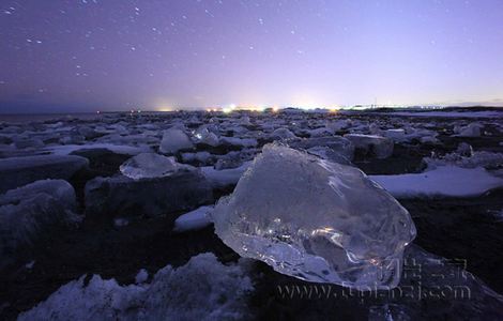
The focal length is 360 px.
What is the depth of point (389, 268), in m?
0.910
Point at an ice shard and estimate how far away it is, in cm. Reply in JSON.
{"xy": [315, 220], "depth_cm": 92.0}
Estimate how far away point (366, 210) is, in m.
0.929
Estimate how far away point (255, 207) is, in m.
0.984
